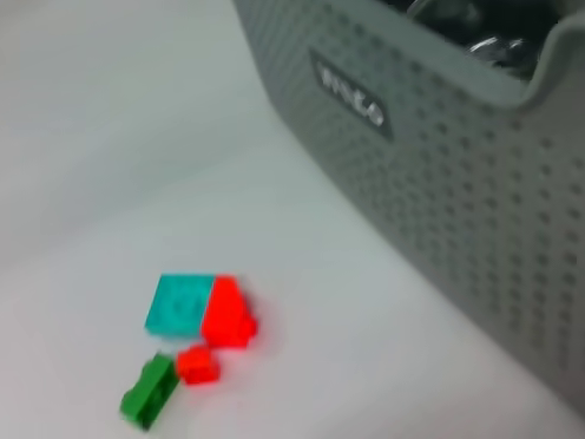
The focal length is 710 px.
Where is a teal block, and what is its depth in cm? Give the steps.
Pixel: (183, 294)
Endpoints: (170, 336), (187, 275)
Size in pixels = sqrt((187 - 170)^2 + (336 - 275)^2) = 63 px
True size: about 3.2 cm
Depth = focal length * true size / size in pixels = 710 * 3.2 / 63 = 36.1 cm
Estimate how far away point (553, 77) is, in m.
0.16
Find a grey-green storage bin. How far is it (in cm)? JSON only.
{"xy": [481, 170], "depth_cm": 22.2}
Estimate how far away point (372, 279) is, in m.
0.34
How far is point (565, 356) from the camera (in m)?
0.24
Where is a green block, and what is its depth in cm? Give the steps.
Pixel: (144, 403)
Endpoints: (137, 381), (167, 401)
Size in pixels = sqrt((167 - 137)^2 + (401 - 381)^2) = 36 px
True size: about 1.7 cm
Depth = focal length * true size / size in pixels = 710 * 1.7 / 36 = 33.5 cm
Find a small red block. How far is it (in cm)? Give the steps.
Pixel: (196, 365)
Endpoints: (175, 368), (216, 361)
Size in pixels = sqrt((216 - 175)^2 + (368 - 361)^2) = 42 px
True size: about 1.8 cm
Depth = focal length * true size / size in pixels = 710 * 1.8 / 42 = 30.4 cm
